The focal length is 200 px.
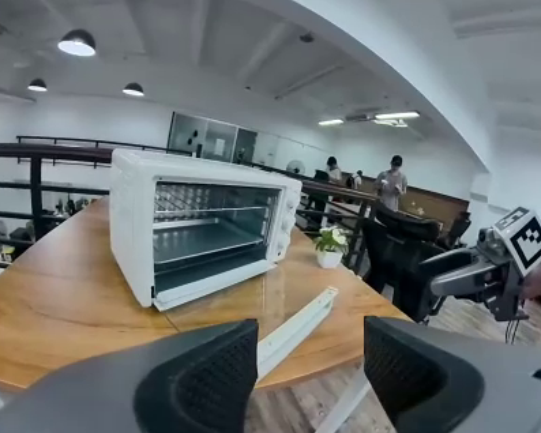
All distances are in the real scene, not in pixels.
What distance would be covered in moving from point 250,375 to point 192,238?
0.492 metres

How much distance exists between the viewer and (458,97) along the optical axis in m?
1.894

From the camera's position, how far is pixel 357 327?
16.31 inches

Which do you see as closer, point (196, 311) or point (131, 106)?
point (196, 311)

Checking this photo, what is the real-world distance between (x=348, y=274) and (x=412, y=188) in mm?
5315

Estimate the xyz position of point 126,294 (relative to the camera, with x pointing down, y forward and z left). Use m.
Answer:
(0.163, 0.391, 0.311)

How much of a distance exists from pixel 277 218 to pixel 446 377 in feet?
1.775

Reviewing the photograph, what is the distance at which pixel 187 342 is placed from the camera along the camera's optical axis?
2.83 inches

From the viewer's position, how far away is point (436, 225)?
0.717 metres

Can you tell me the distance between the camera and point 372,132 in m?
5.208

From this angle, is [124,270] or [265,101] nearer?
[124,270]

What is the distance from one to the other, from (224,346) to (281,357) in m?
0.309

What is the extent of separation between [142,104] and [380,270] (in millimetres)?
6467

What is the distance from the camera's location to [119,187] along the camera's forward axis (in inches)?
14.86

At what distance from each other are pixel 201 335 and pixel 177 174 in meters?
0.297

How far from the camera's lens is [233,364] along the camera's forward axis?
0.250 feet

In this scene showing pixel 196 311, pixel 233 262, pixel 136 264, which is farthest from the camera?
pixel 233 262

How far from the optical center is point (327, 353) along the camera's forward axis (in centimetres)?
33.7

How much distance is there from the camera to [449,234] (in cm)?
302.9

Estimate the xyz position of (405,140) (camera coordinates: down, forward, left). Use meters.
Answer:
(-2.115, 4.670, -3.614)

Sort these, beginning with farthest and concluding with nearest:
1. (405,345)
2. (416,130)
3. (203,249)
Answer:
(416,130) > (203,249) > (405,345)

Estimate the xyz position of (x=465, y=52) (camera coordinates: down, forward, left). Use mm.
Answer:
(-2411, 1643, -2641)

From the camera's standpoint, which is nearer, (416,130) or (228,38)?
(228,38)
